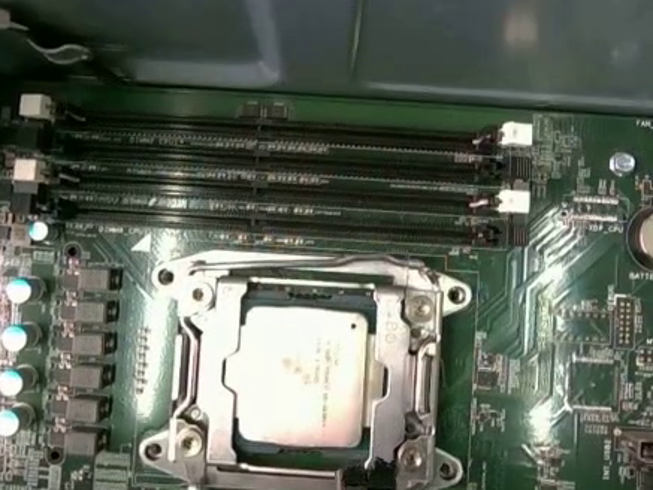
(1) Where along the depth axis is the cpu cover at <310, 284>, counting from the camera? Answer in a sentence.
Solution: I'd estimate 0.186m.
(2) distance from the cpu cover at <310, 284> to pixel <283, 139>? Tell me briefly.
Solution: Just about 0.048m.
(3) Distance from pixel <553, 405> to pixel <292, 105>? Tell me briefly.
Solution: ~0.129m
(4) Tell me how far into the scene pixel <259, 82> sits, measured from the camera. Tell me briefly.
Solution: About 0.193m.
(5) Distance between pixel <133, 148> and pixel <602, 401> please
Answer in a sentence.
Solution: I get 0.172m.
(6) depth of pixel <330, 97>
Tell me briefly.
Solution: Depth: 0.196m.
